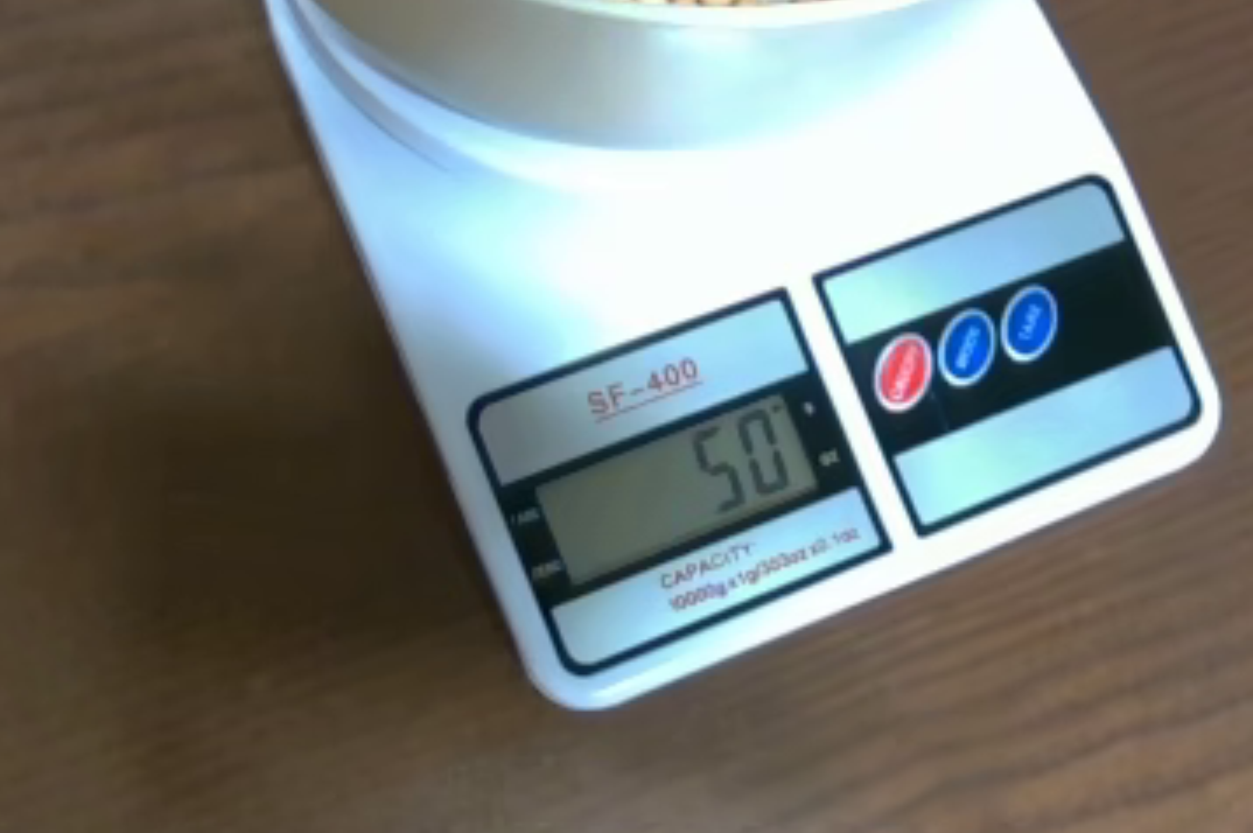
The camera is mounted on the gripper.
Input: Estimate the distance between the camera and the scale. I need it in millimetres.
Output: 221 mm
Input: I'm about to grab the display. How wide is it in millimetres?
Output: 20 mm
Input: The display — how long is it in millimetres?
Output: 51 mm
